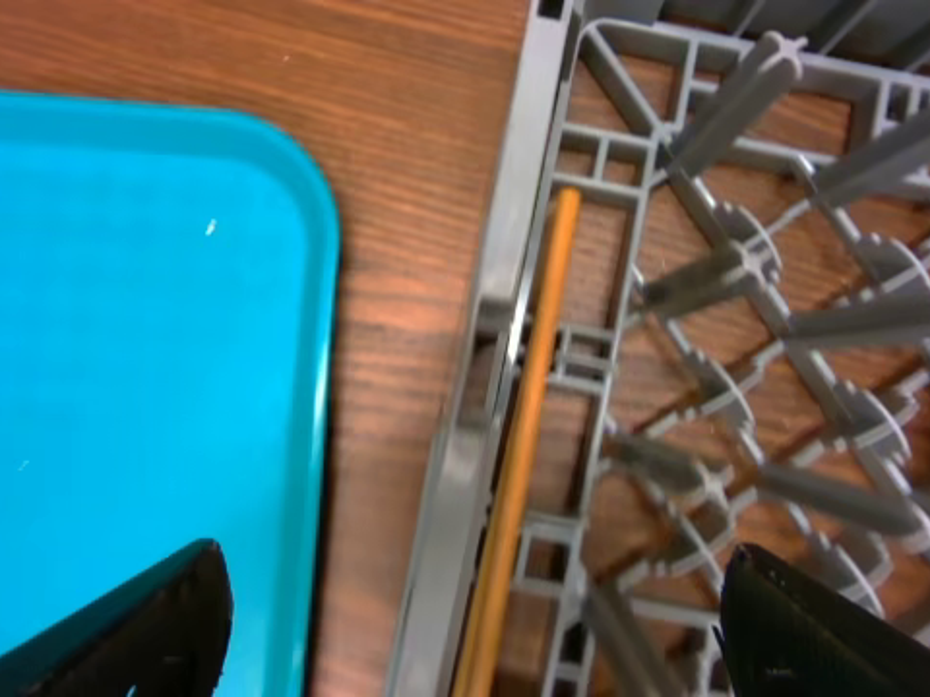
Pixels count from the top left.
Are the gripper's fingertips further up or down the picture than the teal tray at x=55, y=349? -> down
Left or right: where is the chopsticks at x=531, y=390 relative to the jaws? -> right
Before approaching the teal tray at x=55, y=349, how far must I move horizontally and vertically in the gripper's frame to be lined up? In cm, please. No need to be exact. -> 16 left, then 3 down
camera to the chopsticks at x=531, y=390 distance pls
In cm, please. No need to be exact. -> 21
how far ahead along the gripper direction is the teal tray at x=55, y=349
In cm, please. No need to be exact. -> 14
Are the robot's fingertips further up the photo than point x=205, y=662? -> yes
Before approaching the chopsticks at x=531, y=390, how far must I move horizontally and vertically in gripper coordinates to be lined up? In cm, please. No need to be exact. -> 2 right, then 3 down
